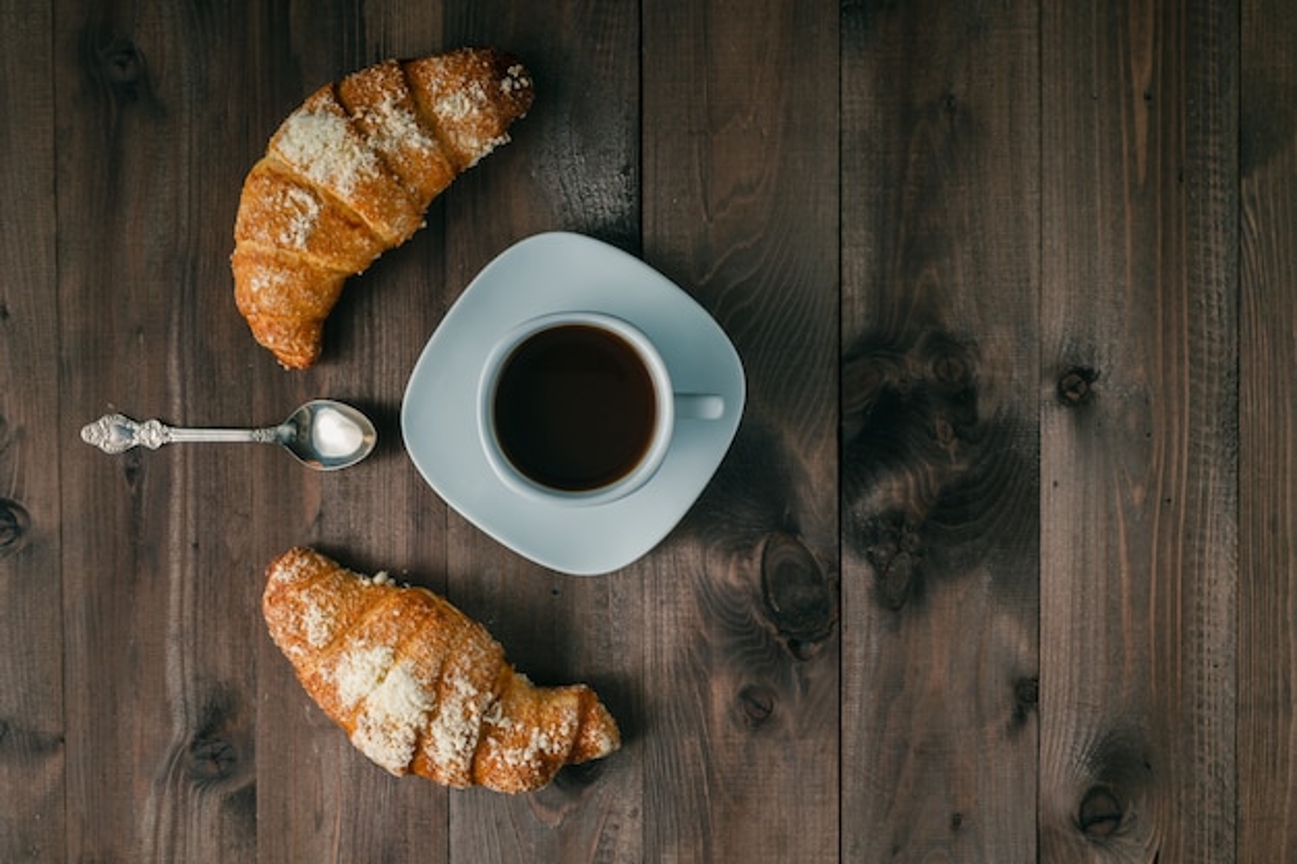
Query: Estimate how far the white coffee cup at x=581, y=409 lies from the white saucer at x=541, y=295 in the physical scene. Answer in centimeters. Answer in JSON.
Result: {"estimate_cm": 5.6}
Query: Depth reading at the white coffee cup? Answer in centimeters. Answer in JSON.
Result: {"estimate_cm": 71.0}
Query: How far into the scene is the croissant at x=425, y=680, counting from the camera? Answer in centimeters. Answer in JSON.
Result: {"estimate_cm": 72.3}
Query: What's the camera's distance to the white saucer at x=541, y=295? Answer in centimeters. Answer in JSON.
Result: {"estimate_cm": 73.1}
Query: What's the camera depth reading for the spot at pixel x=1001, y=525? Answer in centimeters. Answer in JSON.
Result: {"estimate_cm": 77.2}
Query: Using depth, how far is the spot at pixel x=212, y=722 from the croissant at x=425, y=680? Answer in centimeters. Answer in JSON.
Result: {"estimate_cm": 11.4}
